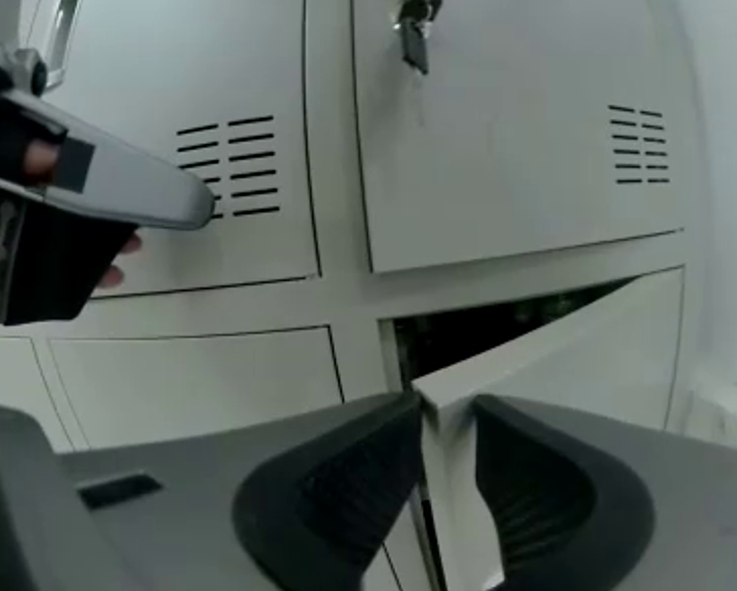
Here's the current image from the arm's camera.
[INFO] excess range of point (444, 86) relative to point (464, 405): 3.5 cm
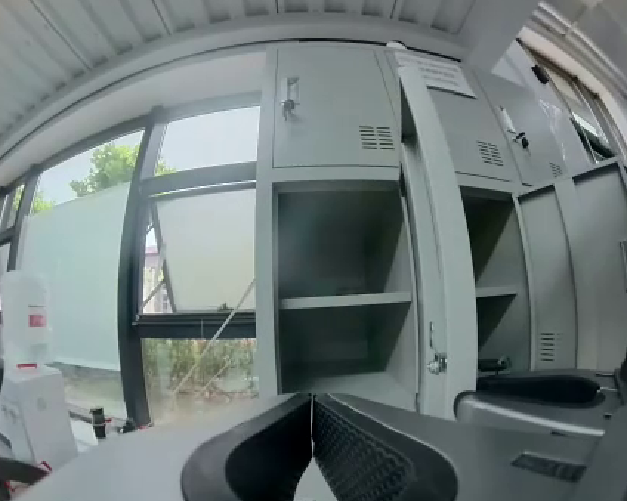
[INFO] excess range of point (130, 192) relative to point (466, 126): 70.6 cm
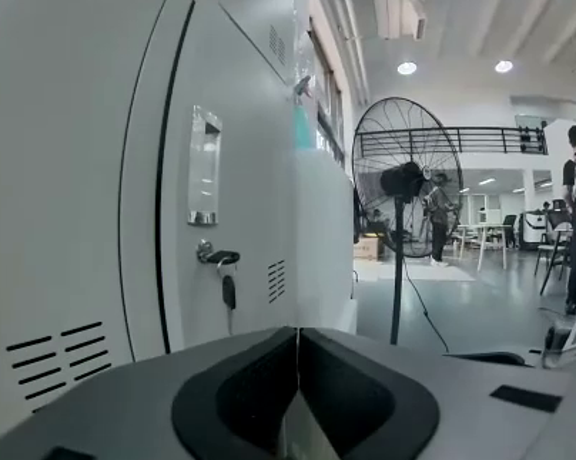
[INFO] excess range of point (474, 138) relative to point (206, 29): 368.5 cm
